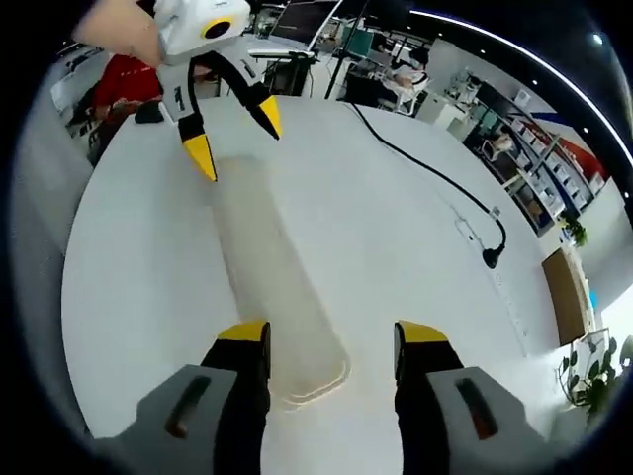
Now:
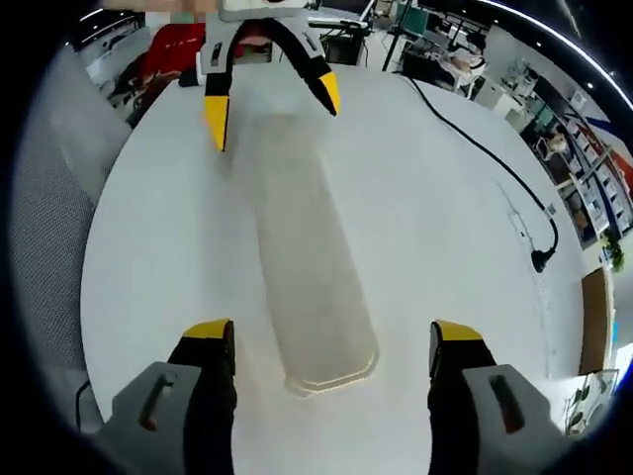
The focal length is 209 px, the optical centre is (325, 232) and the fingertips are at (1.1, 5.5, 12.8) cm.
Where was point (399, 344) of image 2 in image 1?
[366, 352]
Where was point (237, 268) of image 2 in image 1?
[210, 295]
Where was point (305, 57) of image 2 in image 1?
[244, 86]
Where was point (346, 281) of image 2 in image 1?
[310, 297]
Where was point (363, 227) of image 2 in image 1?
[317, 251]
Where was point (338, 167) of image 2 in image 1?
[289, 198]
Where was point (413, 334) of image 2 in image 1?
[378, 341]
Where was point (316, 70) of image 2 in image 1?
[257, 98]
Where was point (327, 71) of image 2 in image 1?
[267, 97]
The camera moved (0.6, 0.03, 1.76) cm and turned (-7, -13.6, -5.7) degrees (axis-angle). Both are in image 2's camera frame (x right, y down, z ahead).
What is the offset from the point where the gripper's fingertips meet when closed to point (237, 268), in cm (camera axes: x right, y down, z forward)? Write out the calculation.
Match in image 1: (210, 295)
Lens distortion: too large to triangulate
Depth ~ 14.3 cm
Right of the camera ~ -6.5 cm
Down from the camera ~ 2.7 cm
From the fingertips = (right, down, depth) - fingertips = (-6.5, 2.7, 14.3) - (1.1, 5.5, 12.8) = (-7.6, -2.8, 1.5) cm
Between the fingers? no
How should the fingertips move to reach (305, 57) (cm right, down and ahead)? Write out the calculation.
Match in image 1: (244, 86)
Lens distortion: too large to triangulate
Depth ~ 15.2 cm
Right of the camera ~ -2.1 cm
Down from the camera ~ -17.2 cm
From the fingertips = (right, down, depth) - fingertips = (-2.1, -17.2, 15.2) - (1.1, 5.5, 12.8) = (-3.2, -22.7, 2.4) cm
Between the fingers? no
